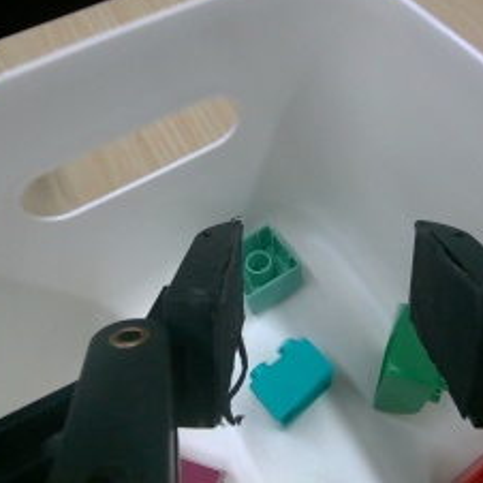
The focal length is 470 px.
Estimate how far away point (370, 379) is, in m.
0.221
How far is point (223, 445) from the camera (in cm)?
21.3
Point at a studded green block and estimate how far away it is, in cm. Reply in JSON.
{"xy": [268, 268], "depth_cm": 22.6}
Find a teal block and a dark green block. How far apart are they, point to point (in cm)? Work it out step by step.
Teal block: pixel (291, 377), depth ~ 19.6 cm
Dark green block: pixel (402, 381), depth ~ 17.9 cm
Gap in the image plane ~ 4.3 cm
Depth gap = 19.6 - 17.9 = 1.7 cm
Straight-line distance = sqrt(gap in the image plane**2 + depth gap**2) = sqrt(4.3**2 + 1.7**2) = 4.6 cm
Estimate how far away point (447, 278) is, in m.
0.083
